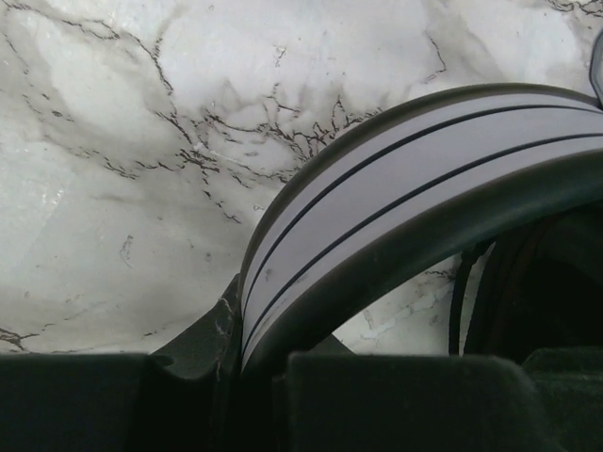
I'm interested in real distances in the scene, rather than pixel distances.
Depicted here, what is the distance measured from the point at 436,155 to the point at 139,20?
0.339ft

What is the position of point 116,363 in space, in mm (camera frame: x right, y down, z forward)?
(-15, 11, 32)

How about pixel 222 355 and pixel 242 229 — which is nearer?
pixel 222 355

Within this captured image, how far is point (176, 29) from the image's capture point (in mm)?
129

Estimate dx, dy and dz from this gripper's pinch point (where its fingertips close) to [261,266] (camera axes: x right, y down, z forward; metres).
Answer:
(0.004, -0.011, -0.054)

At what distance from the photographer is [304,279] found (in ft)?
0.250

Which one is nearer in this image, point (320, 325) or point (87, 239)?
point (320, 325)

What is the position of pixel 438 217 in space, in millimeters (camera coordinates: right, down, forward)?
(22, -1, 66)

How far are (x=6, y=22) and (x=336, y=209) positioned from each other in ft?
0.369

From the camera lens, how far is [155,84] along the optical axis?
5.19 inches

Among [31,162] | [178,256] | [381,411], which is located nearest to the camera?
[381,411]

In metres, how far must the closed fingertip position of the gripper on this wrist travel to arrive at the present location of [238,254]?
0.018

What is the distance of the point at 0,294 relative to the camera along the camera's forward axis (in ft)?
0.438

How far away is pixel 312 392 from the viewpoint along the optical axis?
3.1 centimetres

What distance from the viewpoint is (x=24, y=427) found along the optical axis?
2.9 centimetres

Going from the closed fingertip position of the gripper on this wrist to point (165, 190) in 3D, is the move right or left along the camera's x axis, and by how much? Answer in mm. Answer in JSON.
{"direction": "left", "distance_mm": 35}

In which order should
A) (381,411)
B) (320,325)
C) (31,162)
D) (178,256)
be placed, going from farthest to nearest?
(178,256) → (31,162) → (320,325) → (381,411)

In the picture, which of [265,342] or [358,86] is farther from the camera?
[358,86]

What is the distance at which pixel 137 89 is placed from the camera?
0.130 meters

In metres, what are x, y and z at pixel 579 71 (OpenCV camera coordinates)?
(0.127, -0.071, 0.190)

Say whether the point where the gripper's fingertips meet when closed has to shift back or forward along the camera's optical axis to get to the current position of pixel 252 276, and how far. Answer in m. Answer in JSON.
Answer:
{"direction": "back", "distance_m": 0.051}

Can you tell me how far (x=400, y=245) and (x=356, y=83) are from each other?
106 millimetres

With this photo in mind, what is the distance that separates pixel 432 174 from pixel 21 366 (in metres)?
0.065

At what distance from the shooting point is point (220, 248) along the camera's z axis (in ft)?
0.510

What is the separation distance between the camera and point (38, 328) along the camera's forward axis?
141 millimetres
